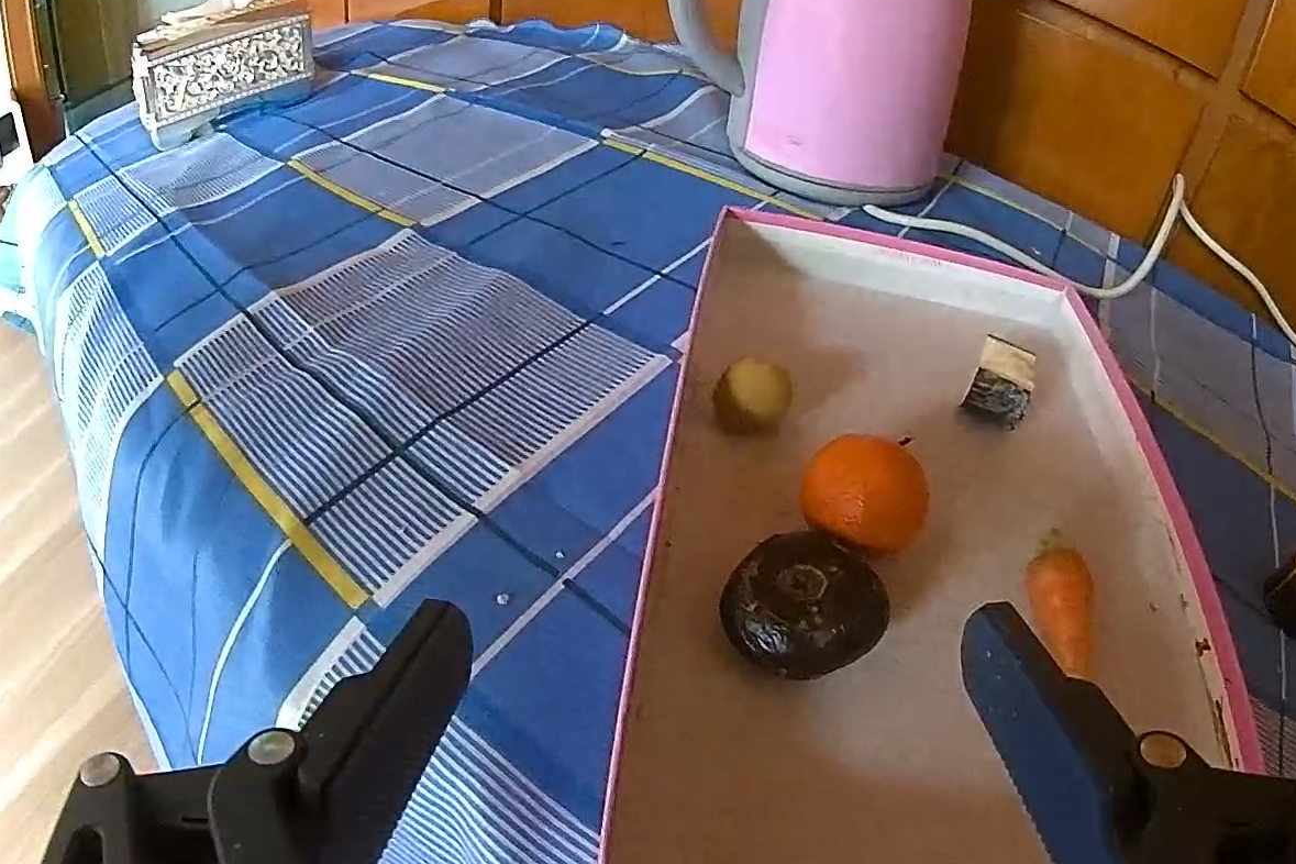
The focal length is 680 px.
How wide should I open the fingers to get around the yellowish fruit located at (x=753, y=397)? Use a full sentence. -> In reality, the yellowish fruit located at (x=753, y=397) is 2.7 cm wide.
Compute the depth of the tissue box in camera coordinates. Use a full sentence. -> The depth at the tissue box is 38.0 cm.
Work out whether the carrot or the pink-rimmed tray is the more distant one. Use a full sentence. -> Comparing how far the carrot and the pink-rimmed tray are from the camera, the farther is the carrot.
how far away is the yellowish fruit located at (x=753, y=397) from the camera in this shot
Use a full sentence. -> Relative to the camera, the yellowish fruit located at (x=753, y=397) sits at a depth of 23.1 cm.
